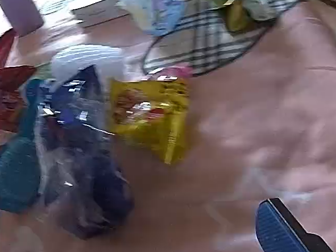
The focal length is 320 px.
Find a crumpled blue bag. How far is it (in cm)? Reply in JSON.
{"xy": [85, 162], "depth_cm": 17.3}
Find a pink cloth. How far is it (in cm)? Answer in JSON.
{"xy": [248, 126], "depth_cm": 21.1}
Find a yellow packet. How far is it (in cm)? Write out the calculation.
Location: (155, 117)
Endpoints: (148, 80), (150, 150)
Apparent size = sqrt((150 - 148)**2 + (150 - 80)**2) = 70 px
Real size ~ 5.0 cm
Distance = focal length * real size / apparent size = 320 * 5.0 / 70 = 22.9 cm
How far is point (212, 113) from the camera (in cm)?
23.3
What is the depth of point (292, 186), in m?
0.16
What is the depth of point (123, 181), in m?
0.18
